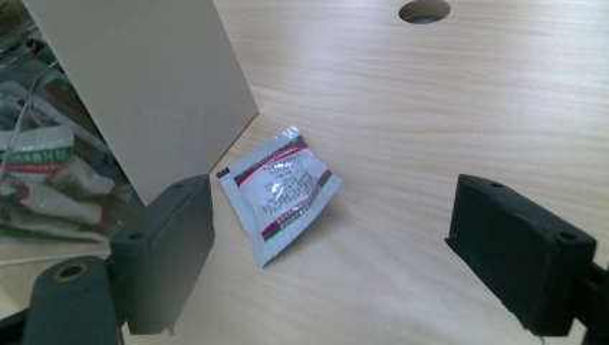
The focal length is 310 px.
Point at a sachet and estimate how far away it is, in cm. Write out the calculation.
Location: (283, 189)
Endpoints: (240, 219), (325, 165)
Apparent size = sqrt((325 - 240)^2 + (219 - 165)^2) = 101 px
Physical size: about 6.7 cm
Depth = focal length * physical size / apparent size = 310 * 6.7 / 101 = 20.6 cm
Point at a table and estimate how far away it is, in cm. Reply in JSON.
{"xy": [445, 108], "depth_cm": 23.0}
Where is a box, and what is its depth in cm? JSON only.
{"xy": [142, 86], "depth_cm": 17.5}
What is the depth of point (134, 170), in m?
0.186
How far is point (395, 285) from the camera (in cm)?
16.7
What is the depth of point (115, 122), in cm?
16.8
